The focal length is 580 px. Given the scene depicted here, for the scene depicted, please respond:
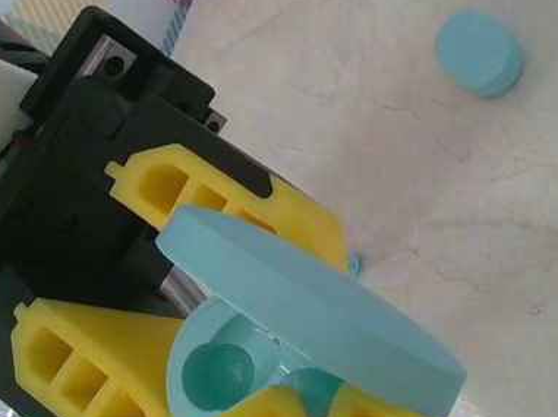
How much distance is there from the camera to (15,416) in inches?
16.54

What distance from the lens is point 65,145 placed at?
0.142 m

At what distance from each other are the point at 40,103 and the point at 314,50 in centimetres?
37.2

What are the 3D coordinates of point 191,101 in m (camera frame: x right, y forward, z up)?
(-0.026, 0.172, 0.032)

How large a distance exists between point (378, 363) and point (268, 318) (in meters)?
0.018

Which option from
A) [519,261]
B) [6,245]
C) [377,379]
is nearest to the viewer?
[377,379]

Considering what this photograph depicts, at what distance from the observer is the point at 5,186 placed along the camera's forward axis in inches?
5.82

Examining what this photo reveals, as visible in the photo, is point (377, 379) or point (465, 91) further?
point (465, 91)

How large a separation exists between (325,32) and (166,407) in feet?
1.352

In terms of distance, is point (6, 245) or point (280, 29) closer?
point (6, 245)

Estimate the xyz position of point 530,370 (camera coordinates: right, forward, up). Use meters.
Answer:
(0.140, 0.313, -0.091)

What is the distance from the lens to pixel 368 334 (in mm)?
85

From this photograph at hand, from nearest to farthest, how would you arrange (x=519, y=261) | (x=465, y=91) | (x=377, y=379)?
1. (x=377, y=379)
2. (x=519, y=261)
3. (x=465, y=91)

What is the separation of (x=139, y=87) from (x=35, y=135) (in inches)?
1.20

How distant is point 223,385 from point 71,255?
6.4 cm

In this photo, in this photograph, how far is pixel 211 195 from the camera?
134mm

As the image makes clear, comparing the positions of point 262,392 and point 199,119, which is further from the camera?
point 199,119

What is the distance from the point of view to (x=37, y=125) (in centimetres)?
15.6

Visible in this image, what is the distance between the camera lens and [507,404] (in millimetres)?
319

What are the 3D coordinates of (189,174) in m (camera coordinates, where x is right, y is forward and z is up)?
(-0.020, 0.133, 0.008)

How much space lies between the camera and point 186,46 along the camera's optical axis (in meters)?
0.658

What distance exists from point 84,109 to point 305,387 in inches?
3.49

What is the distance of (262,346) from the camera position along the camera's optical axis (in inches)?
4.85
